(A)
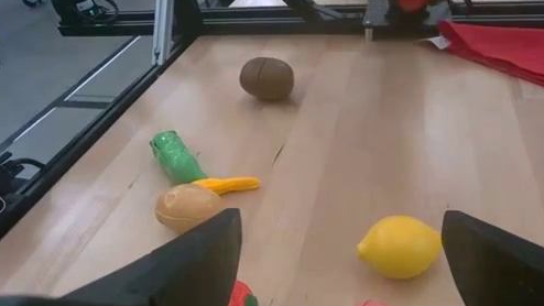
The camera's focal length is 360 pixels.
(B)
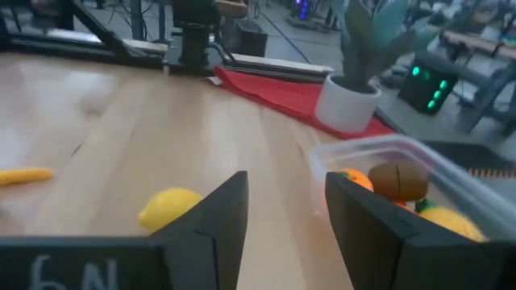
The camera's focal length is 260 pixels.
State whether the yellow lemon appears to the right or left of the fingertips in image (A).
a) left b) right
b
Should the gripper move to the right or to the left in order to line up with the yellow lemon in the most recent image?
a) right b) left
b
